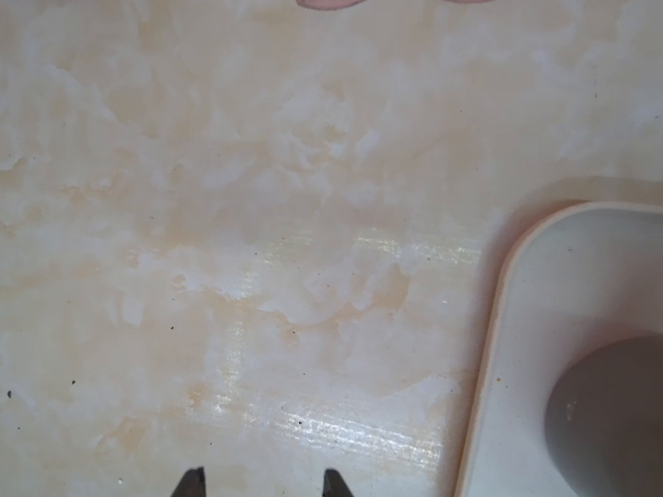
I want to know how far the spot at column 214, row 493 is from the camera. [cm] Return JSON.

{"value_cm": 19.0}

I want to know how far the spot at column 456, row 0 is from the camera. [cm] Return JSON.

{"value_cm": 17.7}

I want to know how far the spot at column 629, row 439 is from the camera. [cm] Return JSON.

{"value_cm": 14.3}

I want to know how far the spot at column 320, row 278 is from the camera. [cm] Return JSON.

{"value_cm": 18.4}

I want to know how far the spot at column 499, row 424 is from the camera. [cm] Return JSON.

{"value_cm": 18.6}

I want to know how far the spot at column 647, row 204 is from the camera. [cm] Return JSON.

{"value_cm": 18.3}

